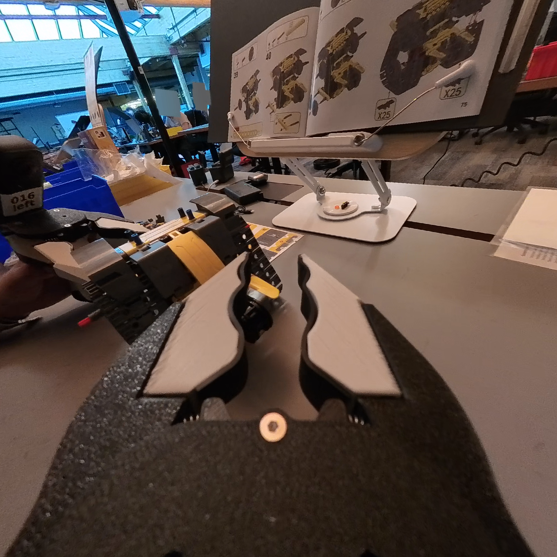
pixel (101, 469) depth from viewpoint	48 millimetres
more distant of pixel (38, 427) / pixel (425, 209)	pixel (425, 209)
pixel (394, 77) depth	215 millimetres
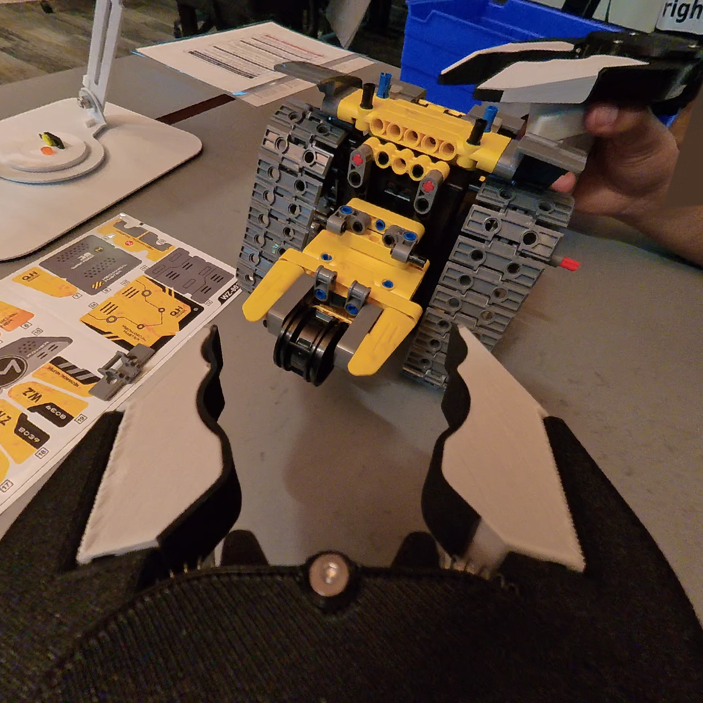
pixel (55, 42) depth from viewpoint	2171 millimetres
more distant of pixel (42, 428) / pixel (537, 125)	pixel (537, 125)
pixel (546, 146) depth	133 millimetres
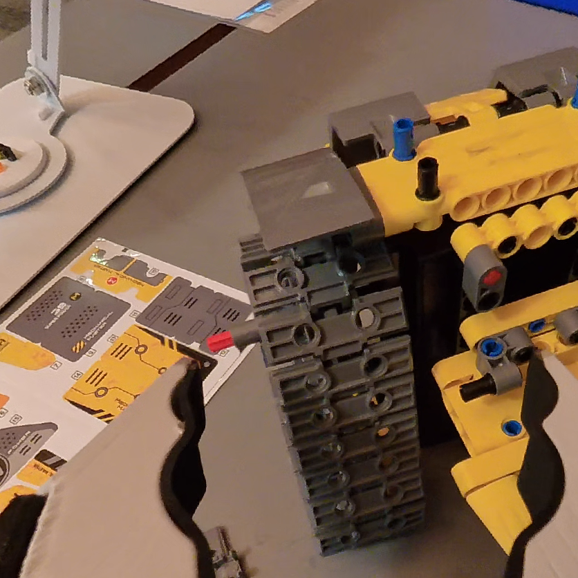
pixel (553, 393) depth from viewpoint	107 millimetres
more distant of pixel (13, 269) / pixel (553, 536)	pixel (13, 269)
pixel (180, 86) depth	462 millimetres
